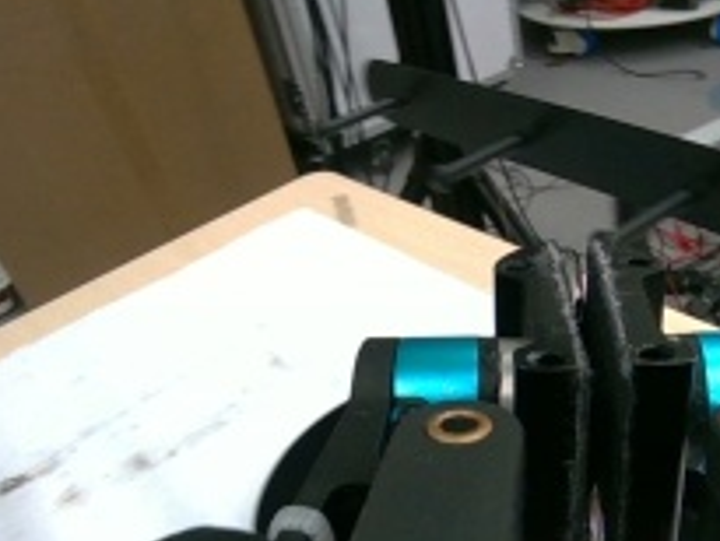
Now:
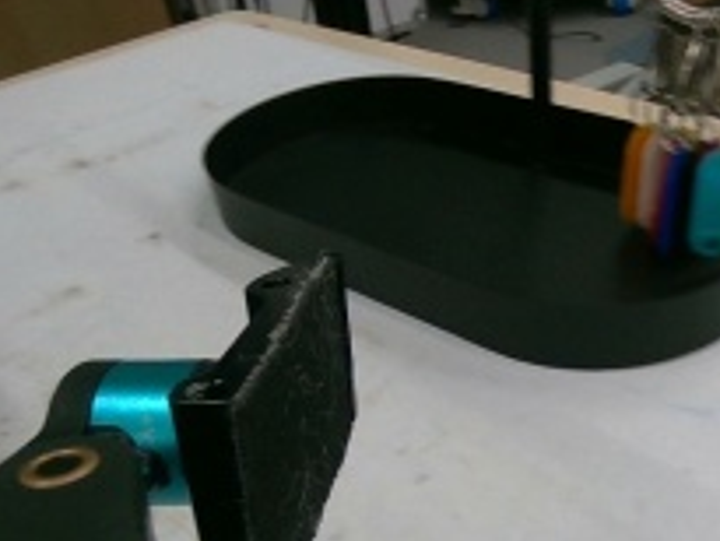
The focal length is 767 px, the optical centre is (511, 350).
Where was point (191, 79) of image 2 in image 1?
[263, 312]
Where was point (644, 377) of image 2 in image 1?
out of view
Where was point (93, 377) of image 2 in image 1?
on the gripper
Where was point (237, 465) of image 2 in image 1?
on the gripper
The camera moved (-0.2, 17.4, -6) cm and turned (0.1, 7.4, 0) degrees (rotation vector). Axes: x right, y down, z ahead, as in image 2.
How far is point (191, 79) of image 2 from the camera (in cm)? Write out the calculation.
Match in image 1: (263, 312)
Lens distortion: small
Without the rotation = (263, 312) rotated by (-0.1, -7.4, 0) degrees = (148, 311)
Shift in y = 311 - 79 = 232 px
Pixels from centre = 311 - 350 = -39 px
Depth = (focal length * move down - pixels from centre * move ahead) / shift = (767 * 17.4 - (-39) * (-6)) / 232 = (13345.8 - 234) / 232 = 13111.8 / 232 = 56.5 cm
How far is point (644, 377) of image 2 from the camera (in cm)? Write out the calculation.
Match in image 1: out of view, so can't triangulate
Estimated depth: about 28.1 cm
